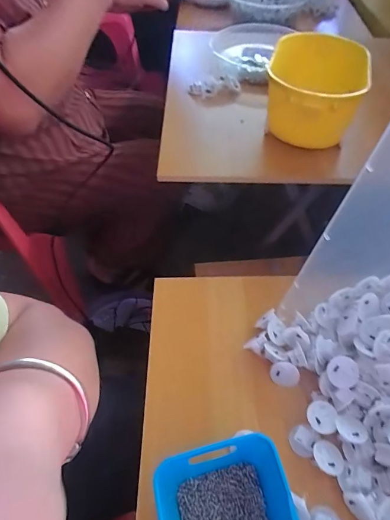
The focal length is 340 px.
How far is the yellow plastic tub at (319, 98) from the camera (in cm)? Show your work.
Edges: (319, 33), (319, 149)
Physical size ≈ 20.1 cm
Apparent size = 149 - 33 = 116 px
Distance from the camera = focal length × physical size / apparent size = 340 × 20.1 / 116 = 58.9 cm
